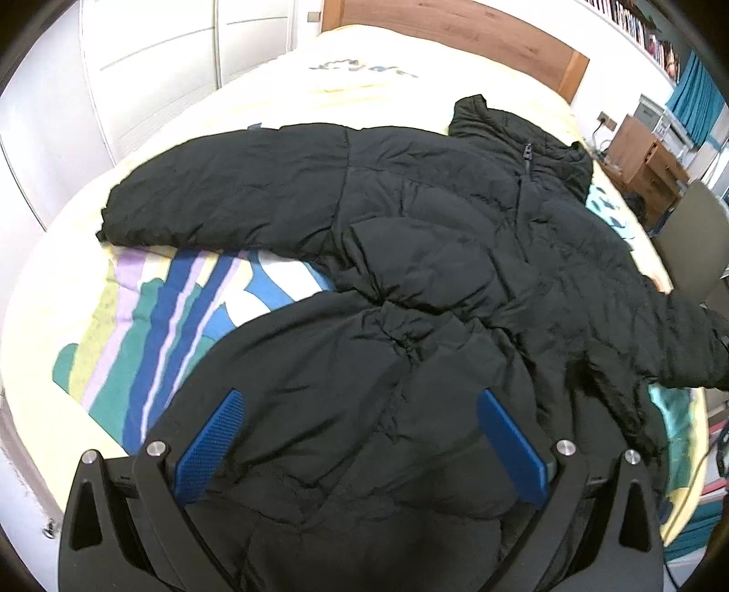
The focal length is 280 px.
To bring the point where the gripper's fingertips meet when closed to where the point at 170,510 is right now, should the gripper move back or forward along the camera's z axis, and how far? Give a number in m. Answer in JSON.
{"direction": "back", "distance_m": 0.089}

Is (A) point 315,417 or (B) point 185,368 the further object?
(B) point 185,368

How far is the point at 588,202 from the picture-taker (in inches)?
18.05

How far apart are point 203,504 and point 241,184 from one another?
0.975 feet

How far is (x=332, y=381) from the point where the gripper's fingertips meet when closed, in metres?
0.044

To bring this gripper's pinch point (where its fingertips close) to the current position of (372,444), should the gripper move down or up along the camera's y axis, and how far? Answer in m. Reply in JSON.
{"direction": "down", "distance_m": 0.048}

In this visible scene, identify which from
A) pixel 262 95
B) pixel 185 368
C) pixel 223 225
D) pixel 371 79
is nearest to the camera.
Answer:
pixel 185 368

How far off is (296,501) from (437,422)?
3.97 inches

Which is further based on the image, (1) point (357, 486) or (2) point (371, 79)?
(2) point (371, 79)

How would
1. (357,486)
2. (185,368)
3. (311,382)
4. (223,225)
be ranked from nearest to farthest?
(357,486) → (311,382) → (185,368) → (223,225)

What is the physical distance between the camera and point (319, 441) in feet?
0.508

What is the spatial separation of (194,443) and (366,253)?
18.1 centimetres

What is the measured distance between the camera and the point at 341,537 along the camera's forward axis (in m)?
0.121

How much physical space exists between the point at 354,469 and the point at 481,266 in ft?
0.625

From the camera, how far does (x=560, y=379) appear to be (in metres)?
0.178

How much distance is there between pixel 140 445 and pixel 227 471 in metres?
0.112

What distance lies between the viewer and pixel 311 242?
10.29 inches

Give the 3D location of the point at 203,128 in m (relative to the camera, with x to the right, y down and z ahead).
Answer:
(-0.319, -0.367, 0.420)

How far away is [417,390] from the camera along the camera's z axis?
0.567 ft

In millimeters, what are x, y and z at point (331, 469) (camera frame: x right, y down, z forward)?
(-17, 100, 151)

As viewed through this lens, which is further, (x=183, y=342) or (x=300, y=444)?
(x=183, y=342)

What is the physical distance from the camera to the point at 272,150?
0.968 feet

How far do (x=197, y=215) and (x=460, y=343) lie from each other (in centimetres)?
27.5

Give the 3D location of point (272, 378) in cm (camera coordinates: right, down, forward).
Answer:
(-5.4, 4.4, 16.3)

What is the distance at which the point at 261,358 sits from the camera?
0.168 meters

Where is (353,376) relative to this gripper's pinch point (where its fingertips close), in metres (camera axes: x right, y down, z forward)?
(-0.004, 0.009, 0.043)

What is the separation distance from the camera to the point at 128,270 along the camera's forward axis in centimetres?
24.8
